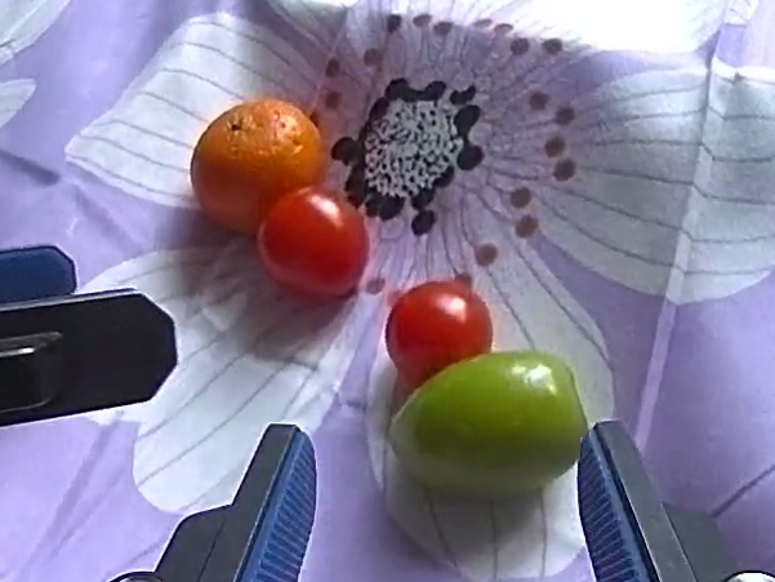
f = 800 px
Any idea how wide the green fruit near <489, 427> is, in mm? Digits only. 44
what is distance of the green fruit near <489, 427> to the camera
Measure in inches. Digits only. 6.5
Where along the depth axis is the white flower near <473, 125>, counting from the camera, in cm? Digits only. 23.5
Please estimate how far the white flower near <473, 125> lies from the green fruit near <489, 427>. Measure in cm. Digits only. 10.2
